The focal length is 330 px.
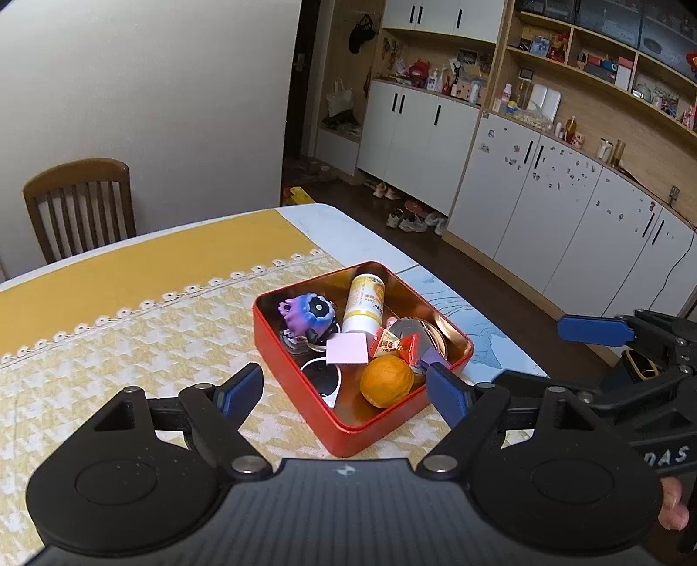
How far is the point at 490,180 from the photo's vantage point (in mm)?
1771

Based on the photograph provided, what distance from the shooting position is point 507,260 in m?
1.855

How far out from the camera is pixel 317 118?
9.102 feet

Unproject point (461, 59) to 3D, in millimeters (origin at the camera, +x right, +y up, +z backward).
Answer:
(860, 1712, -1857)

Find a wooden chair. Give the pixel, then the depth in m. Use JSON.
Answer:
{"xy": [80, 204], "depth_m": 0.806}

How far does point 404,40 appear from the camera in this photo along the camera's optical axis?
80.36 inches

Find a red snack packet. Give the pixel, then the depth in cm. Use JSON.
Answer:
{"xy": [387, 343], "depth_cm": 32.6}

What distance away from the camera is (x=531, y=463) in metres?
0.053

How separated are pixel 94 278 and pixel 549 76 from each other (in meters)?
2.384

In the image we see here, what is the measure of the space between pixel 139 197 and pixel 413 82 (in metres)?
2.165

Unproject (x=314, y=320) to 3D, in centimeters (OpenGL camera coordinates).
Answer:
(-3.0, -2.9, -31.4)

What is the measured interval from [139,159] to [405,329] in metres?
1.087

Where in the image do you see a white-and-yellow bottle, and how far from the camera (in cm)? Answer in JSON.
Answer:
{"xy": [363, 304], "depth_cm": 36.9}

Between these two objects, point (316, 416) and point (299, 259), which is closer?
point (316, 416)

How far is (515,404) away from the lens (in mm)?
90

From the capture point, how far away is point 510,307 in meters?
1.732

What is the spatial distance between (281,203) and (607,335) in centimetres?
181.3

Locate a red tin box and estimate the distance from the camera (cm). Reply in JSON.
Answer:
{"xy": [304, 405], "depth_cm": 28.5}

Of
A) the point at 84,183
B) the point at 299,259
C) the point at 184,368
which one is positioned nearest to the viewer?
the point at 184,368

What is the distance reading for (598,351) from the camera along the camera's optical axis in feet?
4.949

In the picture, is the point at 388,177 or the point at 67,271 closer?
the point at 67,271
